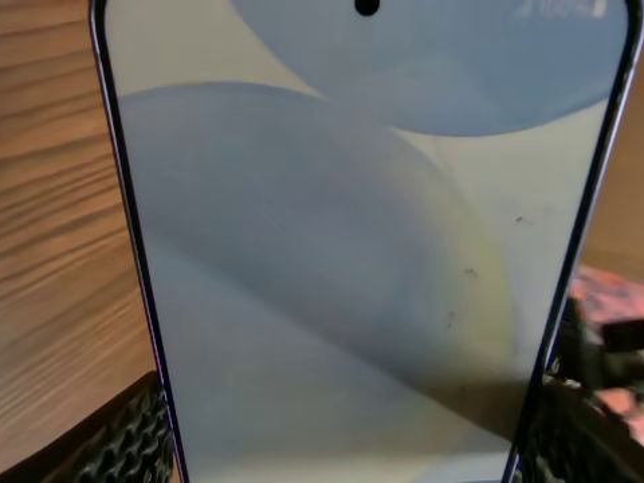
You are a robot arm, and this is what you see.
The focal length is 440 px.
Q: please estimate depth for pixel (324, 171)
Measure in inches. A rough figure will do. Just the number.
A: 3
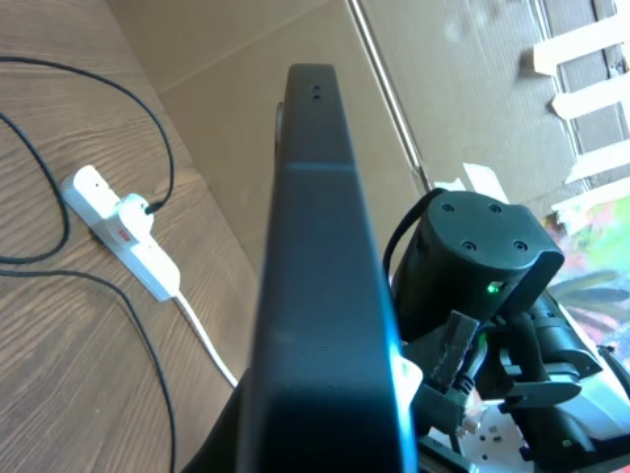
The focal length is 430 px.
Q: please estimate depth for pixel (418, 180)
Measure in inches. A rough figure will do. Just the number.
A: 38
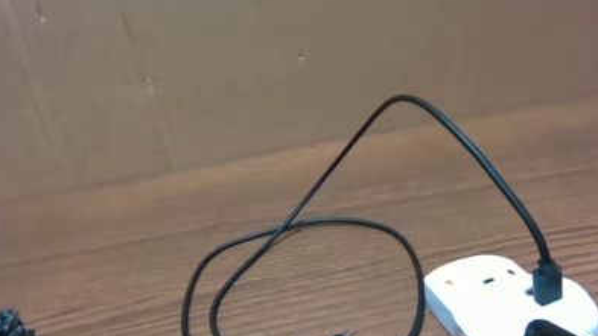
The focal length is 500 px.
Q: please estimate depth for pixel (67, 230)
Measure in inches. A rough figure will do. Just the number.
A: 22
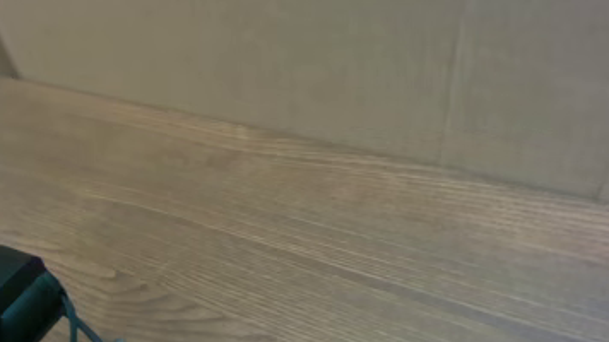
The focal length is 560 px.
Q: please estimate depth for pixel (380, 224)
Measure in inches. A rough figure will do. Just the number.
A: 22
